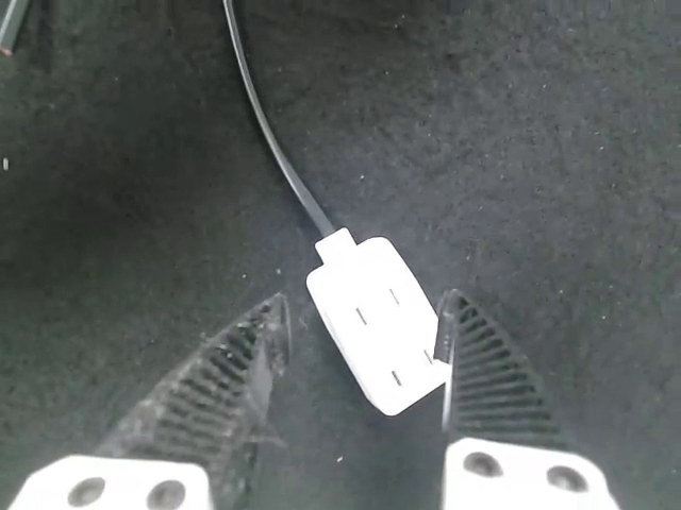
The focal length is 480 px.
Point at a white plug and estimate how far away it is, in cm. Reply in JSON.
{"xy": [379, 318], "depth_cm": 13.9}
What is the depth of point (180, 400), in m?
0.091
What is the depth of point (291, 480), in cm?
15.8
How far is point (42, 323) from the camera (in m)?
0.145
